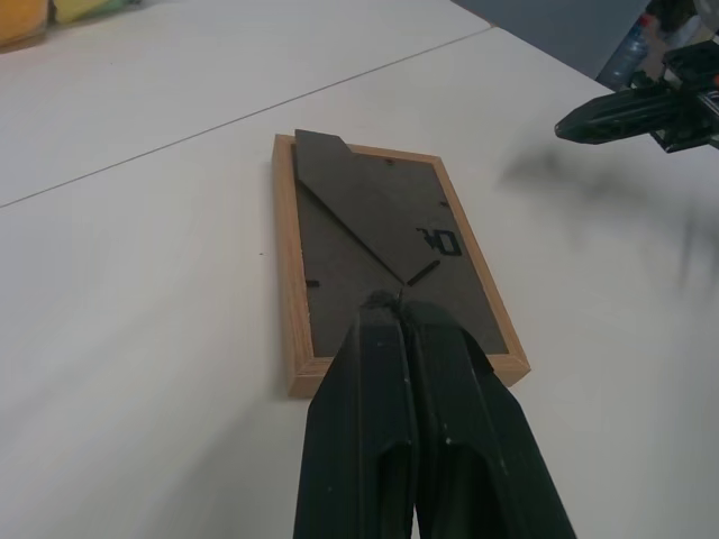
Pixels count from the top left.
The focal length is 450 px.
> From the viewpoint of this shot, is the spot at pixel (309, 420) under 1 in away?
no
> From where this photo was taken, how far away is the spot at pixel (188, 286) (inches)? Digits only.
8.3
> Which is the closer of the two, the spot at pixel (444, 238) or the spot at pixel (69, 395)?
spot at pixel (69, 395)
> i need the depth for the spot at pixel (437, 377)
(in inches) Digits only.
2.6
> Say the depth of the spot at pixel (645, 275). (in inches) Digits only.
12.6
